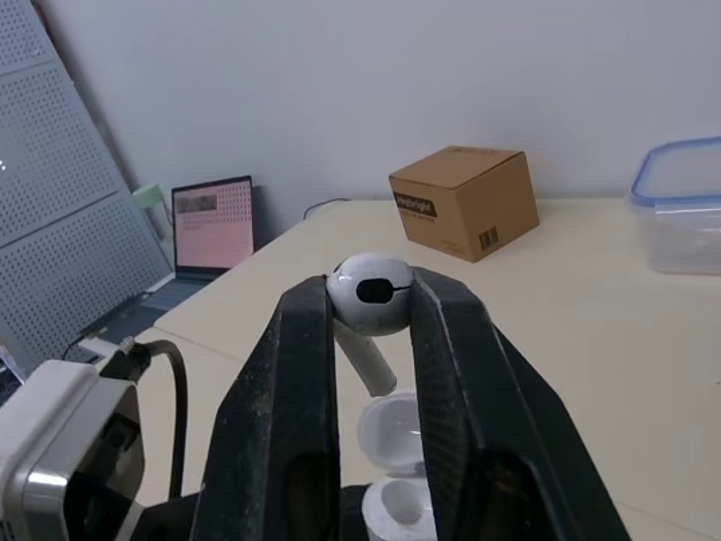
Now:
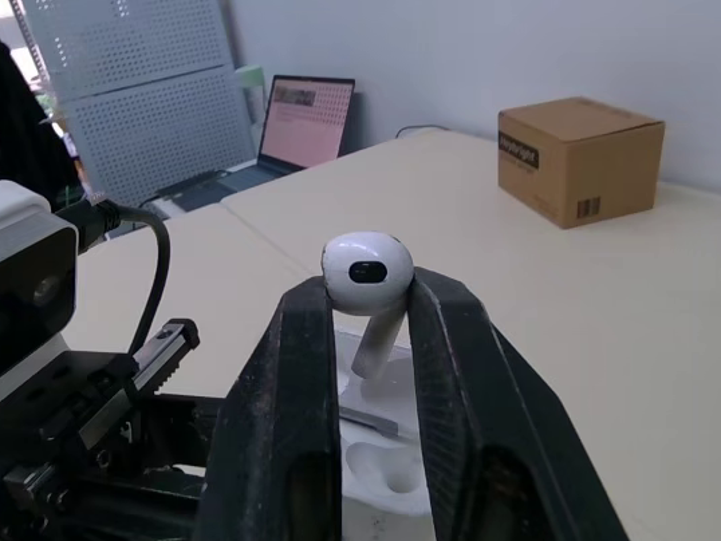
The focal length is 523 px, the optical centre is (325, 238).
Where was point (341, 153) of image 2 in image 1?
[257, 246]
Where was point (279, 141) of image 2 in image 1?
[193, 249]
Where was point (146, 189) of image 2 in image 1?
[67, 333]
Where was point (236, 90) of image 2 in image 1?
[137, 211]
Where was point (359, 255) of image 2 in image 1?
moved
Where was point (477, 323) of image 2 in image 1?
on the gripper
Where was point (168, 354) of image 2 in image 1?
moved
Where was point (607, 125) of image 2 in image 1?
[481, 165]
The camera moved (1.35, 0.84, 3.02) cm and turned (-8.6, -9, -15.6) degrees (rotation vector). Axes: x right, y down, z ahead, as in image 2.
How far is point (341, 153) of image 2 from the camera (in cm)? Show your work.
In image 1: (257, 246)
Lens distortion: small
With the camera's turn undone = (257, 246) rotated by (8.6, 9, 15.6) degrees = (349, 161)
Parallax in x = 349 - 341 = 8 px, too small to triangulate
Depth: about 98.0 cm
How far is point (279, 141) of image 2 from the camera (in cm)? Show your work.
In image 1: (193, 249)
Lens distortion: small
With the camera's turn undone = (193, 249) rotated by (8.6, 9, 15.6) degrees = (288, 147)
Parallax in x = 288 - 279 = 9 px, too small to triangulate
Depth: about 107.8 cm
